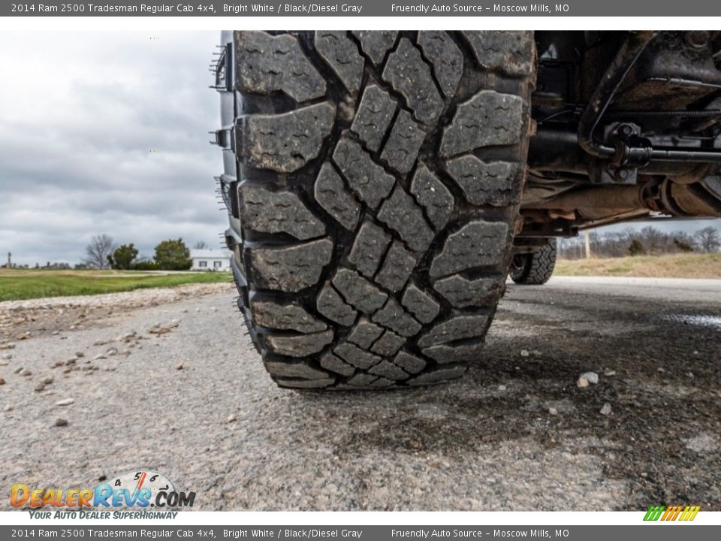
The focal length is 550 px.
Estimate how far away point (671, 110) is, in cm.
67.4
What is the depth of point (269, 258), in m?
0.563
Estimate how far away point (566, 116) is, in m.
0.666
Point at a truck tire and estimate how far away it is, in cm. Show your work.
Location: (372, 196)
Opposite edges: (348, 388), (393, 34)
Size in pixels = sqrt((393 - 348)**2 + (388 - 34)**2) = 357 px
True size ~ 36.0 cm
Depth = focal length * true size / size in pixels = 550 * 36.0 / 357 = 55.5 cm
